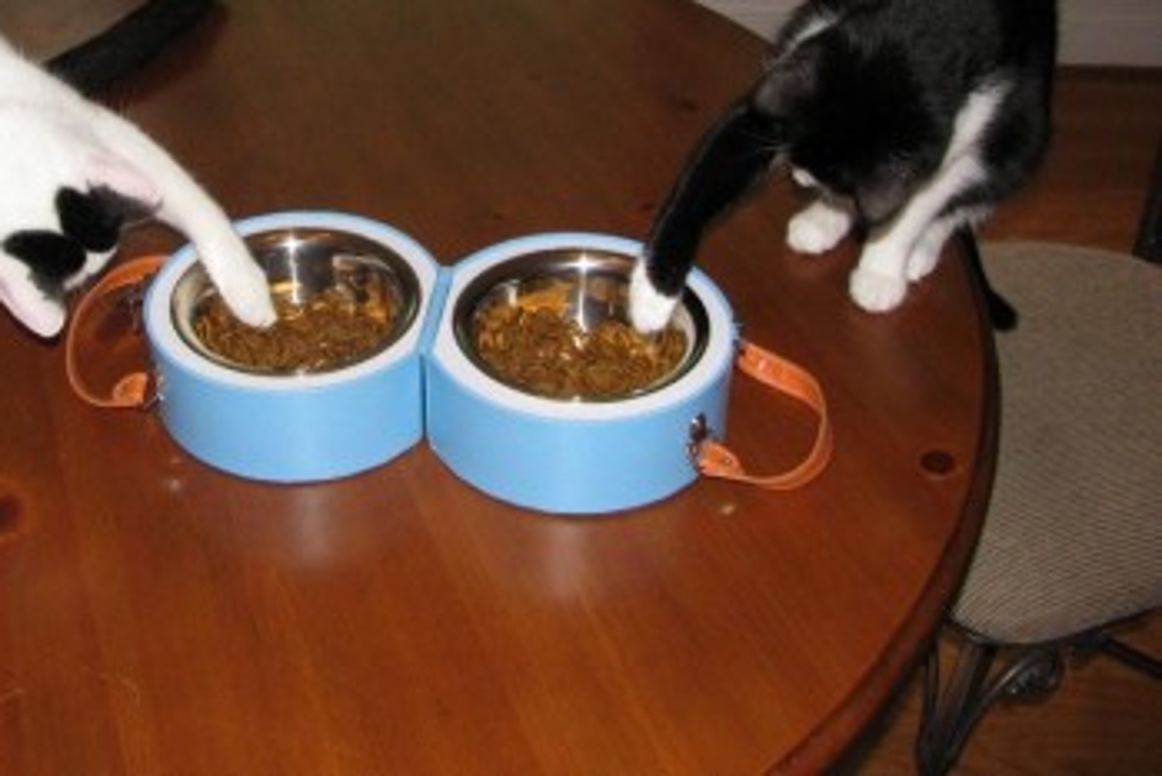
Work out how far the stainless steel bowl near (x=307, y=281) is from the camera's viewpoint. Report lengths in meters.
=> About 1.278 meters.
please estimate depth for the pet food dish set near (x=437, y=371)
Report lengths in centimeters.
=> 112.5 centimeters, roughly.
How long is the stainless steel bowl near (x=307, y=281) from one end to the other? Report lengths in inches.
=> I'd guess 6.1 inches.
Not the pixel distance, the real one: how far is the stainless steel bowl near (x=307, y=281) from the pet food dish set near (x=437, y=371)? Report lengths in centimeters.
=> Best guess: 17.9 centimeters.
